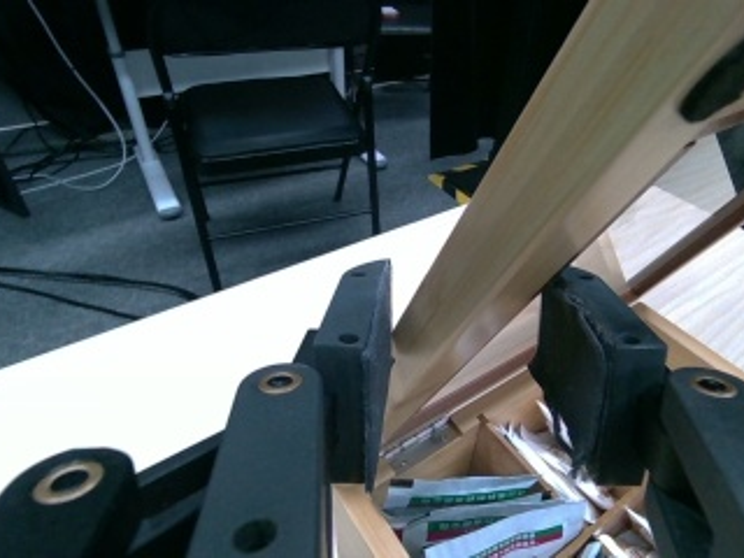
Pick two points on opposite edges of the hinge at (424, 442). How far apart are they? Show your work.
Real size ≈ 3.5 cm
Edges: (391, 464), (451, 426)
Size in the image = sqrt((451 - 391)^2 + (464 - 426)^2) = 71 px
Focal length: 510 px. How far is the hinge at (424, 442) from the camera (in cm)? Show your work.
Distance = focal length * real size / size in the image = 510 * 3.5 / 71 = 25.1 cm
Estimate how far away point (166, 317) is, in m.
0.397
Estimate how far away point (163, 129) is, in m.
1.879
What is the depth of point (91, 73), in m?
1.755
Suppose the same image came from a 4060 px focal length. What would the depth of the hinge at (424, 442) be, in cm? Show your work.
Distance = focal length * real size / size in the image = 4060 * 3.5 / 71 = 200.1 cm
